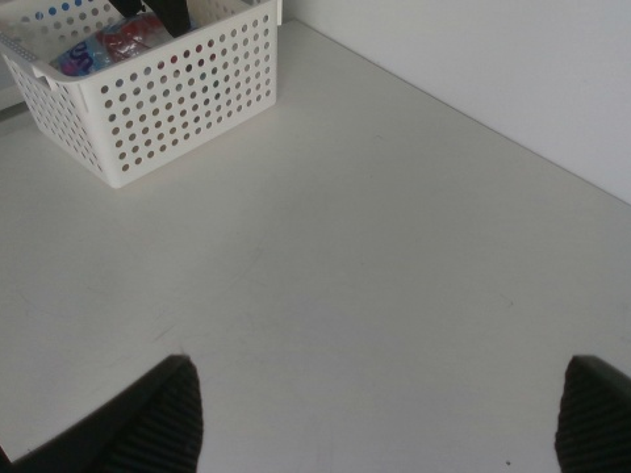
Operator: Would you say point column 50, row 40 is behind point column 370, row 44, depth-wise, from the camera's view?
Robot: No.
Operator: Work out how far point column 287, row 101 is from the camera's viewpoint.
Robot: 77.1 cm.
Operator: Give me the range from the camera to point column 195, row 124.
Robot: 66.3 cm.
